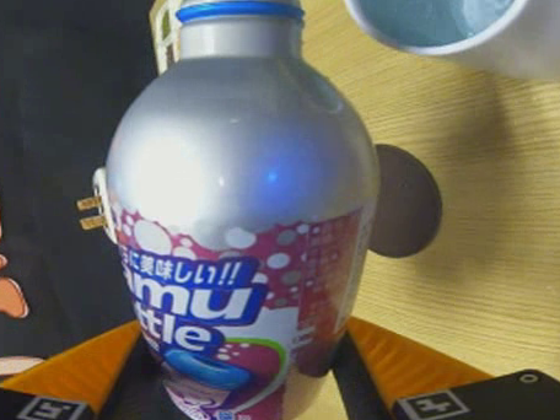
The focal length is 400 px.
the dark round coaster @ (407, 200)–the surface at (308, 306) distance - 139 millimeters.
camera depth of the surface at (66, 338) - 626 millimeters.
the dark round coaster @ (407, 200) distance to camera - 214 millimeters.
measured depth of the surface at (308, 306) - 95 millimeters.
the surface at (538, 287) depth - 160 millimeters.
range to the surface at (510, 345) - 180 millimeters.
nearest pick (the surface at (410, 290), the surface at (333, 276)) - The surface at (333, 276).
